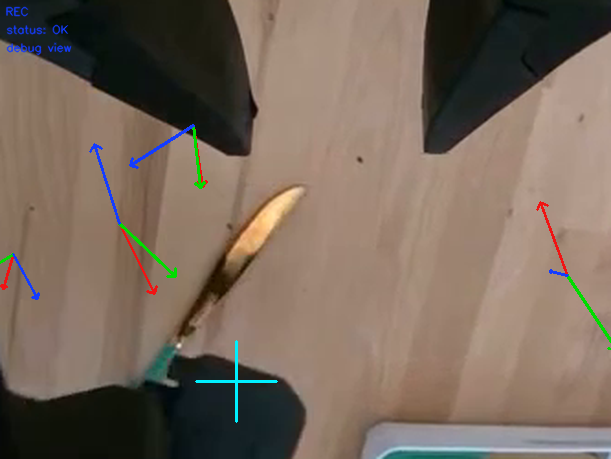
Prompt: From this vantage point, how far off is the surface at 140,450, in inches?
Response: Approximately 6.0 inches.

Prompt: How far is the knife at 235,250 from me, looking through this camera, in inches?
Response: Approximately 15.4 inches.

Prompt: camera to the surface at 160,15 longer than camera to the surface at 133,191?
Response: No.

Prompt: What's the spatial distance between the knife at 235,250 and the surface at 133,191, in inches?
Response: Approximately 2.8 inches.

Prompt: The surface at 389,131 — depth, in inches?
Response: Approximately 15.1 inches.

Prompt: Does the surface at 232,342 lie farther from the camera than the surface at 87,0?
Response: Yes.

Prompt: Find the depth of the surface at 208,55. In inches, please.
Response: Approximately 3.4 inches.

